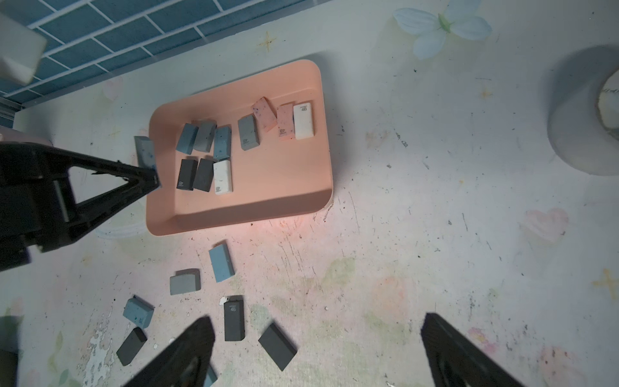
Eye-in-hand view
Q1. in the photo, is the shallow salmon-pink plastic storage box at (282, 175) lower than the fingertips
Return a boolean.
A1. False.

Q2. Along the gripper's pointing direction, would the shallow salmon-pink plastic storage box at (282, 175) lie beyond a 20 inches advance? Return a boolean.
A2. false

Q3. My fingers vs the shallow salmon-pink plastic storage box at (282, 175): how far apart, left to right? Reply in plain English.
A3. Estimate: 1.7 inches left.

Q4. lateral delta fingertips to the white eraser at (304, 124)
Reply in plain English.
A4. Around 0.5 inches left.

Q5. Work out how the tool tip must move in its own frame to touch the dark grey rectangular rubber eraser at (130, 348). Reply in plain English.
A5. Move the gripper 10.8 inches left, 9.6 inches down and 5.2 inches forward.

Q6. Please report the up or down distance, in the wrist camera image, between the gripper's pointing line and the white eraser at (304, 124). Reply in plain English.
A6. Go 1.5 inches up.

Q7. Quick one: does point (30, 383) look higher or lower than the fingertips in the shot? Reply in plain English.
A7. Point (30, 383) is lower in the shot.

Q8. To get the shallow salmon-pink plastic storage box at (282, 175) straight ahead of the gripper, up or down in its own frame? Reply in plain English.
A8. Go down.

